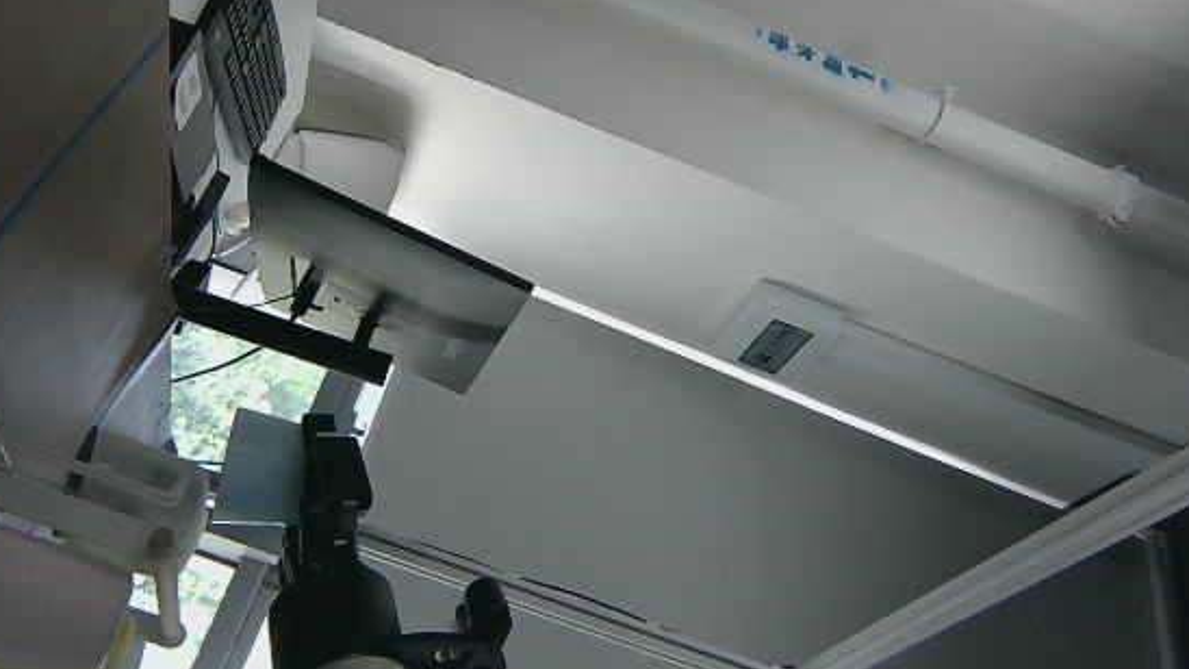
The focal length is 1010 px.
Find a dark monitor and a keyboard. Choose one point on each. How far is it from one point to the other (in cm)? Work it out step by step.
Dark monitor: at (441, 305), depth: about 114.0 cm
Keyboard: at (244, 55), depth: about 126.6 cm
Gap across the image: about 40.1 cm
Depth gap = 126.6 - 114.0 = 12.6 cm
Total distance = sqrt(gap across the image^2 + depth gap^2) = sqrt(40.1^2 + 12.6^2) = 42.0 cm
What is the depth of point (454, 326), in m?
1.183
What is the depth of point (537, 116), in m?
2.433
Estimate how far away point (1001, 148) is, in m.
2.573
